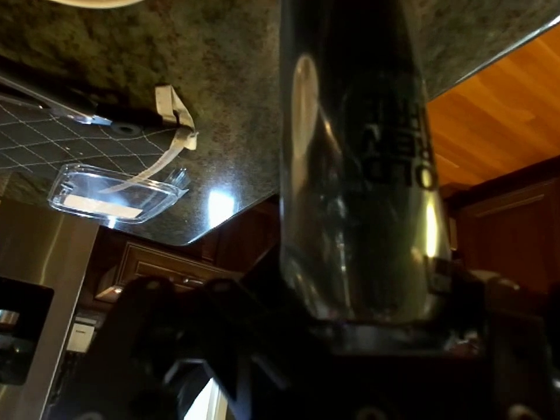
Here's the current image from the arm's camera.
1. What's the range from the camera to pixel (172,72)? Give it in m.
0.32
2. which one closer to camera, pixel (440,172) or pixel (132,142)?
pixel (132,142)
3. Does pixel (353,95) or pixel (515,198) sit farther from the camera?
pixel (515,198)
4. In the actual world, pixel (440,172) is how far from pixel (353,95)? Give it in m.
2.02
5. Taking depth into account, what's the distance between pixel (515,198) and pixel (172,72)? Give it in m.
1.90
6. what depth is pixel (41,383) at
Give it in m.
1.31
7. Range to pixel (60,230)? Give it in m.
1.49
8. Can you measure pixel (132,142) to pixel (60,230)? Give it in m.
1.31
